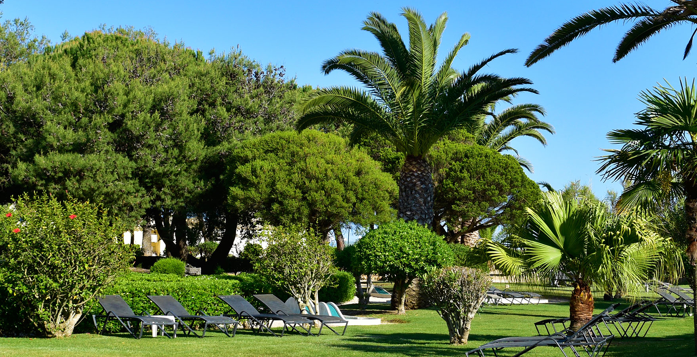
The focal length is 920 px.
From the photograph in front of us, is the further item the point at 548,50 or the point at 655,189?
the point at 548,50

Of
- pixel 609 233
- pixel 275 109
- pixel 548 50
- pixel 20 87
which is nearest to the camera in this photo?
pixel 609 233

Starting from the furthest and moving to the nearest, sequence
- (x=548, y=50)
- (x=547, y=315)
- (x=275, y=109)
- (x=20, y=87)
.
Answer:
1. (x=275, y=109)
2. (x=20, y=87)
3. (x=547, y=315)
4. (x=548, y=50)

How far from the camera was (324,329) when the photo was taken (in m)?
20.7

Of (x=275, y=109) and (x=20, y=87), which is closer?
(x=20, y=87)

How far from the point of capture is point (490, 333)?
60.8ft

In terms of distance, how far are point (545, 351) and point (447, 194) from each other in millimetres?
28896

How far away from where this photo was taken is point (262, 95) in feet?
136

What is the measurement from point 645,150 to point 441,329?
7287 mm

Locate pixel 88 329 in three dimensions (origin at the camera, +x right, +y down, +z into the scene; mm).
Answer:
(-5519, 3192, 18948)

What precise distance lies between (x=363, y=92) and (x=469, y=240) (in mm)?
19608

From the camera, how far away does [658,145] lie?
1415cm

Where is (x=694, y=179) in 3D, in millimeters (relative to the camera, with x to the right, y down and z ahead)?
(5125, 30, 14211)

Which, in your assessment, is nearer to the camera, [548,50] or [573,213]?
[573,213]

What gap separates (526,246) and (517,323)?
7325 millimetres

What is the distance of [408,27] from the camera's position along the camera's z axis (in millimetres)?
26468

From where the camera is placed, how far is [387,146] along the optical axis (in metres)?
44.5

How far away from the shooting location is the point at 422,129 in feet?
88.0

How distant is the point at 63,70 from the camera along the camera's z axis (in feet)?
117

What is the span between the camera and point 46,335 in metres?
17.6

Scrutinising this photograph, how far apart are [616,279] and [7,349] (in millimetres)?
9667

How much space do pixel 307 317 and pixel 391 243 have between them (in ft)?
17.8

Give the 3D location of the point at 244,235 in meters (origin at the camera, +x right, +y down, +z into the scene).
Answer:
(-4.58, 2.49, 39.90)
